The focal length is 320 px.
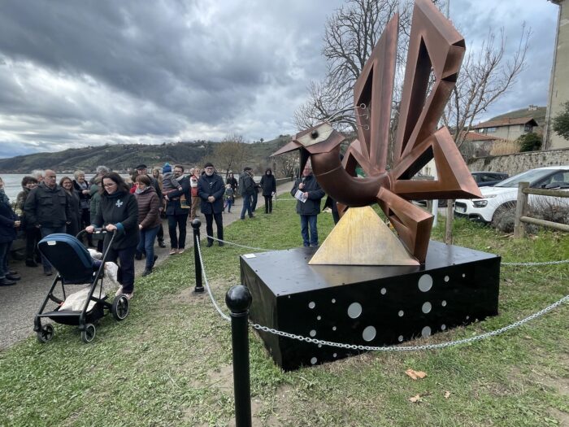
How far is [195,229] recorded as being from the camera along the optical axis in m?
5.21

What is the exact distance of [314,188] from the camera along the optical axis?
21.9 feet

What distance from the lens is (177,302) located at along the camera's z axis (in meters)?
4.75

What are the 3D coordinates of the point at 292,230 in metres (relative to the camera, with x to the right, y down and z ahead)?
(0.24, 0.53, 10.02)

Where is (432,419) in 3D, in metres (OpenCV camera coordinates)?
(1.09, 1.52, 2.38)

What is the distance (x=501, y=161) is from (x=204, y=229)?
22.4 metres

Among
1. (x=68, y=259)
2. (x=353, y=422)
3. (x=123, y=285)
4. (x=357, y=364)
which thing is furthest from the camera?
(x=123, y=285)

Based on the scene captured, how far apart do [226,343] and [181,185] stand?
490cm

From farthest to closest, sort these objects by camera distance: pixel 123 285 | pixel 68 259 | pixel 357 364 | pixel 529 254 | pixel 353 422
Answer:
pixel 529 254
pixel 123 285
pixel 68 259
pixel 357 364
pixel 353 422

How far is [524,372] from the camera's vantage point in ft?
9.45

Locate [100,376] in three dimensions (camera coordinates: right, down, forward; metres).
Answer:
(-1.74, 1.54, 3.05)

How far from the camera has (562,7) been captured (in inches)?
1315

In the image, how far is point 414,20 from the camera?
3842mm

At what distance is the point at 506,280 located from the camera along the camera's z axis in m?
4.99

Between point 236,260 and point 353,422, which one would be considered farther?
point 236,260

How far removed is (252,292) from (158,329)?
1.34 m

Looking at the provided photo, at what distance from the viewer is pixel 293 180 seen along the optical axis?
36.8 metres

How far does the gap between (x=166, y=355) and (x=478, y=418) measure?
2834 millimetres

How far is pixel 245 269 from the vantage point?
3.89 meters

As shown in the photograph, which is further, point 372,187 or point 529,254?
point 529,254

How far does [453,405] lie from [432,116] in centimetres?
283

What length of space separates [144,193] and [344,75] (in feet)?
52.4

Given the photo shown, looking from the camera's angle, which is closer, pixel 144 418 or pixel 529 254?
pixel 144 418
